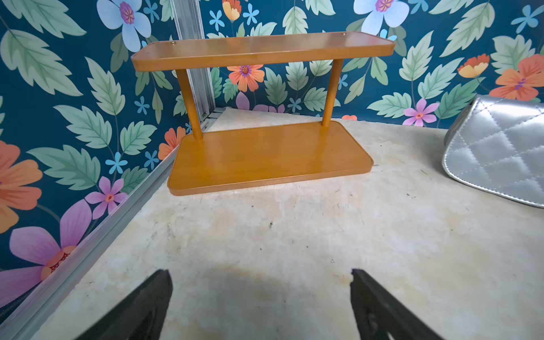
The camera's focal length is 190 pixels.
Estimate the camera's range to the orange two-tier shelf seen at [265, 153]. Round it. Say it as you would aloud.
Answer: Thirty centimetres.
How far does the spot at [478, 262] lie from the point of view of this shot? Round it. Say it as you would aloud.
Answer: Nineteen centimetres.
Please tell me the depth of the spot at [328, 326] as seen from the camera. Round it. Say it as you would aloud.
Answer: Fifteen centimetres.
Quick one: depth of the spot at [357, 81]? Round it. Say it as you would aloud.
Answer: Thirty-eight centimetres.
